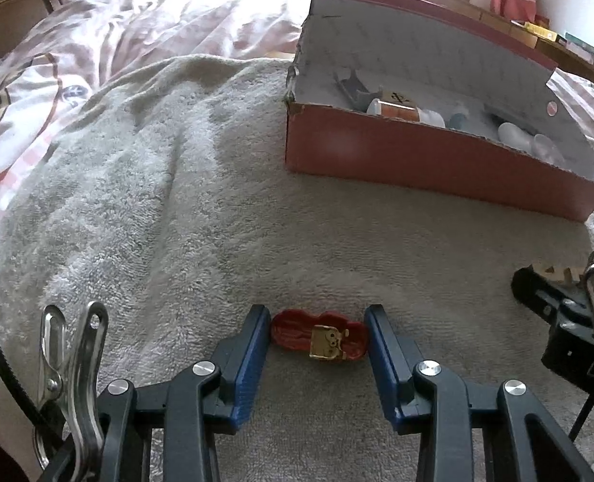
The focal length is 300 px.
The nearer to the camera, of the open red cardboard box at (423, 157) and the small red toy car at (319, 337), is the small red toy car.
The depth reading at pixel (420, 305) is one hundred thirty millimetres.
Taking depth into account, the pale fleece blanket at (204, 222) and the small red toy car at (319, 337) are eighty millimetres apart.
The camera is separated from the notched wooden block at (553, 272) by one hundred thirty-two millimetres.
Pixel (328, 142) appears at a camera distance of one hundred forty-eight millimetres.
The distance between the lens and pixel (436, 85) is two hundred fifty-six millimetres.
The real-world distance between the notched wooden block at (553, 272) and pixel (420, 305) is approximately one hundred one millimetres.
